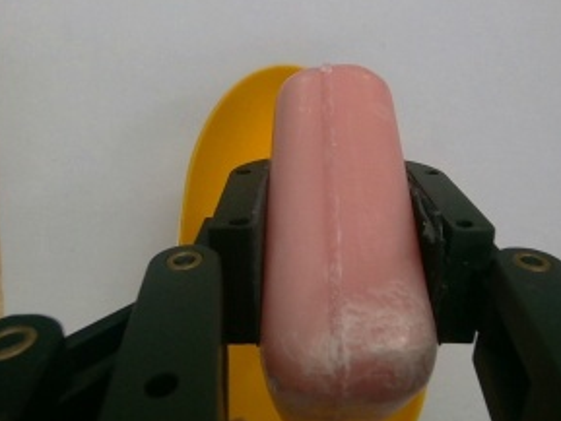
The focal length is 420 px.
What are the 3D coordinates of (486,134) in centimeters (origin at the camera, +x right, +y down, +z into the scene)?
(10.1, -3.7, 20.0)

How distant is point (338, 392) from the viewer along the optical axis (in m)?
0.071

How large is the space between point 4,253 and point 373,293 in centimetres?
16.4

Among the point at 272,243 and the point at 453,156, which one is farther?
the point at 453,156

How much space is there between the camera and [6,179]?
188 millimetres

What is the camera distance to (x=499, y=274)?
72 millimetres

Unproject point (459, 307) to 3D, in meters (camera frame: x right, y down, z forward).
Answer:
(0.035, 0.019, 0.081)

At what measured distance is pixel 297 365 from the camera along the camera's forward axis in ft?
0.242

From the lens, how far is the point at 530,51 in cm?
22.0

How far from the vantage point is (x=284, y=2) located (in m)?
0.225

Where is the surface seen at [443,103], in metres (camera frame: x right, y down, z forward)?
(0.082, -0.054, 0.206)

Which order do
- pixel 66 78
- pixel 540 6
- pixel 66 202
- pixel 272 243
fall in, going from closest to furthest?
1. pixel 272 243
2. pixel 66 202
3. pixel 66 78
4. pixel 540 6

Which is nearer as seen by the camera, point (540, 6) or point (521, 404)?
point (521, 404)

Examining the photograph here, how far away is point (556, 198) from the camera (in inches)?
7.42

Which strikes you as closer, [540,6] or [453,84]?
[453,84]

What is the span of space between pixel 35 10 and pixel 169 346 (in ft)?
0.748

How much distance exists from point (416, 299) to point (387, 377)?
15 mm

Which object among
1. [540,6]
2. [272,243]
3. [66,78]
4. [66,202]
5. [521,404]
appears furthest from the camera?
[540,6]

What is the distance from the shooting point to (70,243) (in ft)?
0.588

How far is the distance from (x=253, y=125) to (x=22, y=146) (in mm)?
113

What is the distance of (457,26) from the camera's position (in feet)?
0.735

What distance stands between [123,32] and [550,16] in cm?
23.6

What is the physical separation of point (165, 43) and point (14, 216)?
10.7 centimetres
